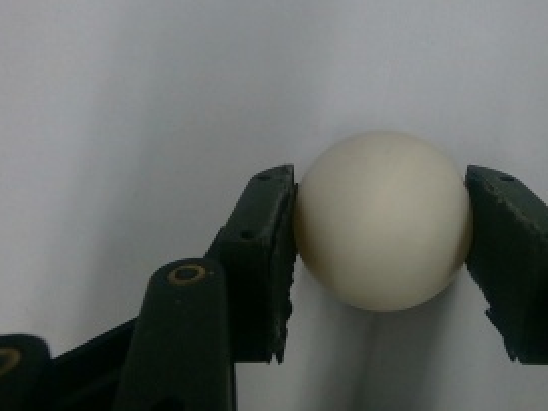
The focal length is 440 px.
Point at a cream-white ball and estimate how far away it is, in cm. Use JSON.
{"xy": [383, 220], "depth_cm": 7.3}
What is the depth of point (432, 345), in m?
0.12
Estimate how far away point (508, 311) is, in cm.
7.4
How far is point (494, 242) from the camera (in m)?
0.08
